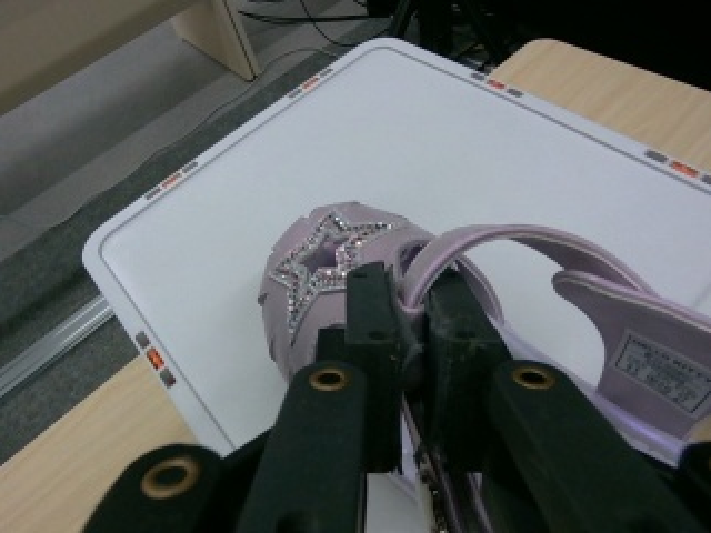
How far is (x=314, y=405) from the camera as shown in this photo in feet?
0.22

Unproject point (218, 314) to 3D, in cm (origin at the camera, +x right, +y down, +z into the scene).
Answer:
(-6.5, 2.3, 22.9)

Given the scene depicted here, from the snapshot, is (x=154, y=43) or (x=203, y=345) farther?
(x=154, y=43)

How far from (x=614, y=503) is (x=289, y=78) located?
2076 mm

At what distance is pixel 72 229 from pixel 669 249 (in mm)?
1864

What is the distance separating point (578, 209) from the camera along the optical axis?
219mm

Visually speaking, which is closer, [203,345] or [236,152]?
[203,345]

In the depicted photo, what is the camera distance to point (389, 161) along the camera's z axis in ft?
0.86

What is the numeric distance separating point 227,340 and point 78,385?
130.8cm

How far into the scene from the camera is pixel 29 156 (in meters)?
1.97

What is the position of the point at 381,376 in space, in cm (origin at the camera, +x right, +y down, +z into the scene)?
(0.4, 1.8, 7.9)

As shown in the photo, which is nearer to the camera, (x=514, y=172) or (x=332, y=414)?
(x=332, y=414)

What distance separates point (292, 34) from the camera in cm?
211.1

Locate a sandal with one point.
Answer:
[336,276]

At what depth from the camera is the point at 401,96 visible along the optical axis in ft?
0.96

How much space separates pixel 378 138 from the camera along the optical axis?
10.82 inches

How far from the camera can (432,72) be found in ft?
0.98

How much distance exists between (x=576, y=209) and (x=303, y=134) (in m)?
0.16
